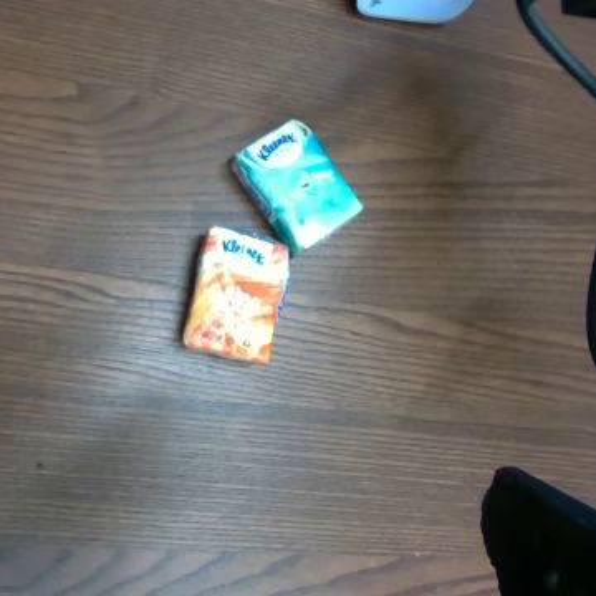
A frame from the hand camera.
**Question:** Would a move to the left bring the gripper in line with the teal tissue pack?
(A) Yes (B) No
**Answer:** B

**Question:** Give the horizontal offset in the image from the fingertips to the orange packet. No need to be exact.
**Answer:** 1cm right

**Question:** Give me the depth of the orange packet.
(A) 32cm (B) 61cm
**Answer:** A

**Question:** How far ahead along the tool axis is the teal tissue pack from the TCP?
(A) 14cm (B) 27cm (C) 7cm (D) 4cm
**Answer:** B

